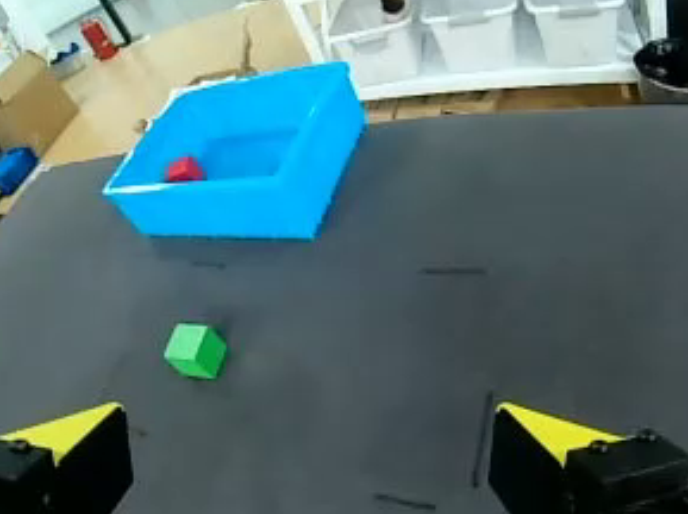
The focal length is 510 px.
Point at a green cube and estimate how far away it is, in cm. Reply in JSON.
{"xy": [196, 350], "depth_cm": 34.3}
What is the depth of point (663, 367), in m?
0.235
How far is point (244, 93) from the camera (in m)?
0.526
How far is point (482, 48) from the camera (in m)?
1.423
